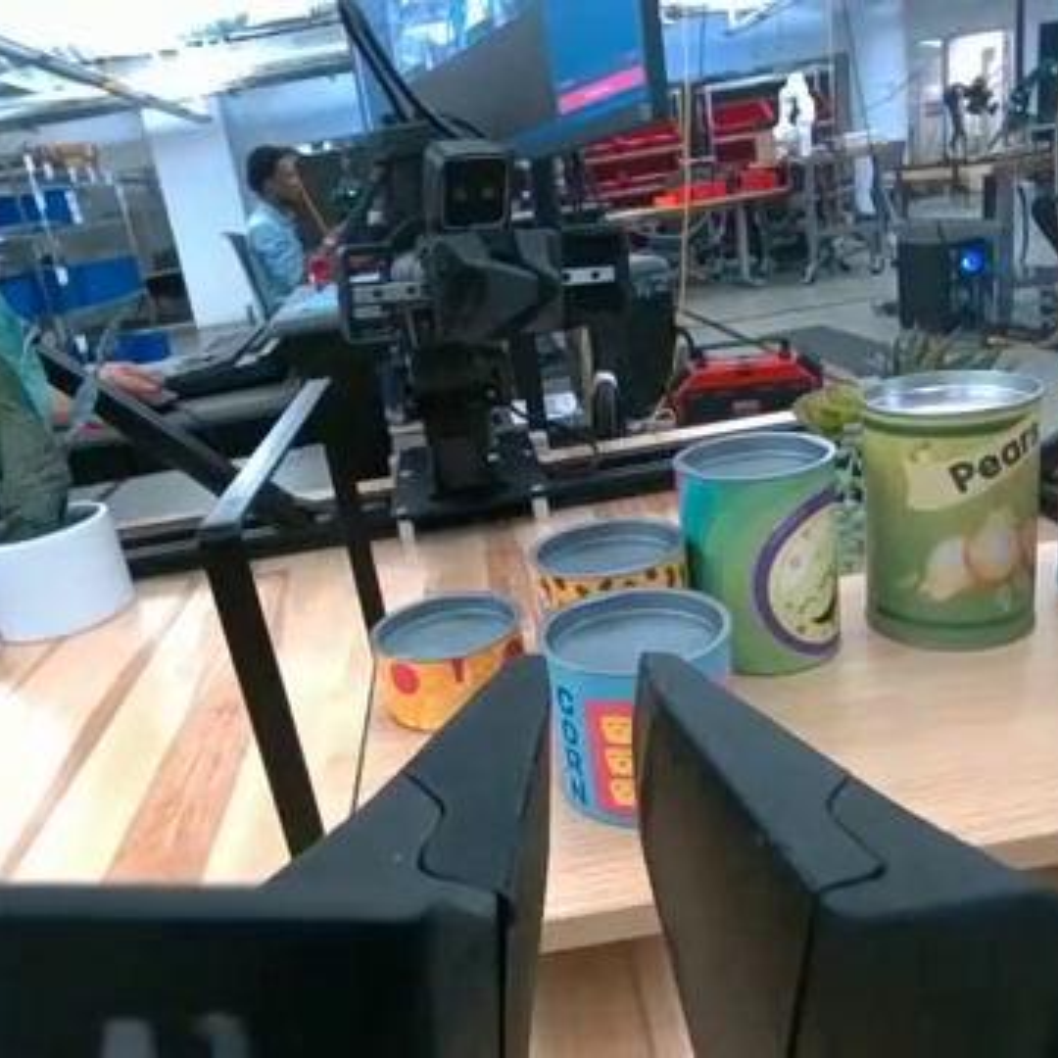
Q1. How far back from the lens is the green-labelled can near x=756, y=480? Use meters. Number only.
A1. 0.368

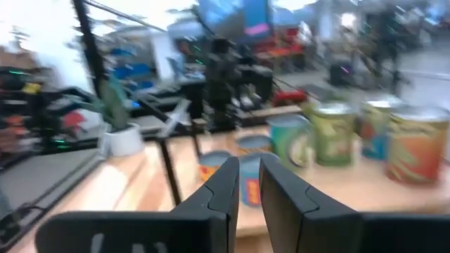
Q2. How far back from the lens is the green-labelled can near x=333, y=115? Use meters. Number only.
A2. 0.366

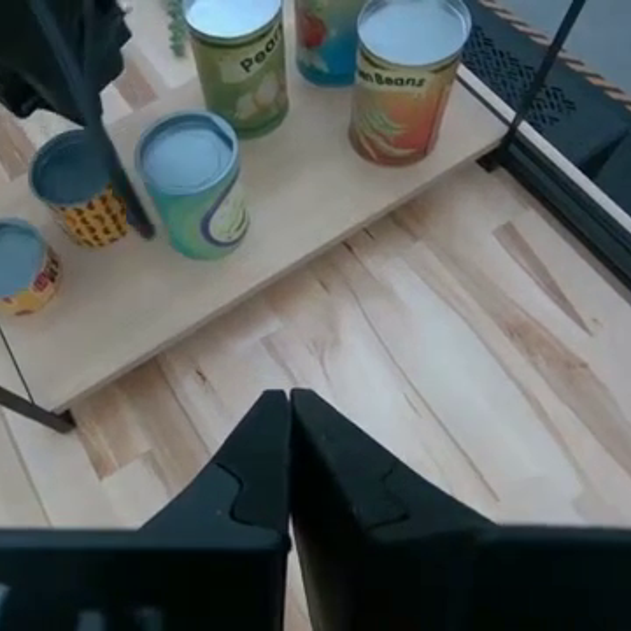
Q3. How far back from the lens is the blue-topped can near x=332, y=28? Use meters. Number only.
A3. 0.411

